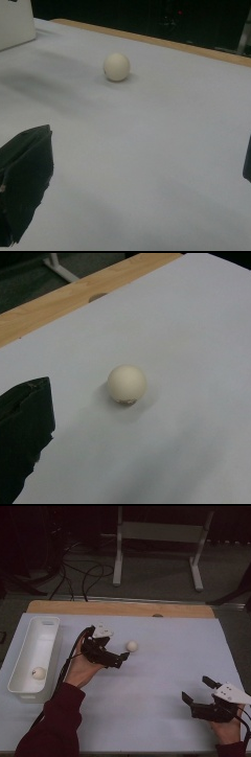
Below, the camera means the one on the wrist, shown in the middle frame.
How far is the cream ball at (127,383) from me, looking through this camera?
a: 4 inches b: 9 inches c: 1 inch d: 2 inches
Answer: b
Check whether the width of the cream ball at (127,383) is under 0.7 inches.
a: No b: Yes
Answer: a
